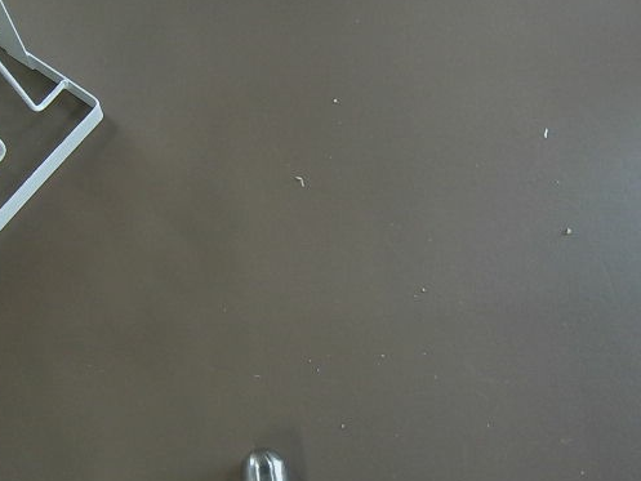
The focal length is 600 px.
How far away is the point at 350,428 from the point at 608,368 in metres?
0.167

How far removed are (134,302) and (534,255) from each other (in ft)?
0.820

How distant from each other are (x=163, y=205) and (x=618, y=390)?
0.298m

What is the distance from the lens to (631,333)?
385mm

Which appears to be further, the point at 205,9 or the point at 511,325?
the point at 205,9

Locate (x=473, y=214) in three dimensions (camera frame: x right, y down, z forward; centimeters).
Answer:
(9.9, -1.7, 39.3)

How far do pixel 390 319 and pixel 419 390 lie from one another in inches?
1.74

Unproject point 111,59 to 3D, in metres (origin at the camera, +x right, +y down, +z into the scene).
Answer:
(-0.135, -0.116, 0.384)

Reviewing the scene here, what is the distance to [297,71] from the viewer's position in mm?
405

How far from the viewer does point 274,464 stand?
0.309m

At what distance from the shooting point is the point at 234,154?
1.239ft

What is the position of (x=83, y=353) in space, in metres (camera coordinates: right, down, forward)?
(-0.131, 0.063, 0.324)

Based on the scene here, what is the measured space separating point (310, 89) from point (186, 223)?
12.5 centimetres

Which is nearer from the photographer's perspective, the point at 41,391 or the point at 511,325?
the point at 41,391

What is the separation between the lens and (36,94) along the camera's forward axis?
365 millimetres

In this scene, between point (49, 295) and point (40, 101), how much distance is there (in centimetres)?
12.3

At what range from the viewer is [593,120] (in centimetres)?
43.3

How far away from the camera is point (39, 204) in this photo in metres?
0.346

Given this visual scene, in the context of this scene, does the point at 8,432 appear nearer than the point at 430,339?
Yes

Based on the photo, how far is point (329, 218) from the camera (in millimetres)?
375

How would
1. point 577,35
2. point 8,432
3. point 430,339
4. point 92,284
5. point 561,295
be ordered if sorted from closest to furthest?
point 8,432 → point 92,284 → point 430,339 → point 561,295 → point 577,35

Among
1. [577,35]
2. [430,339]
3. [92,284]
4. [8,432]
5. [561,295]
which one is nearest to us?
[8,432]

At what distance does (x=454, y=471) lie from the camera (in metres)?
0.339
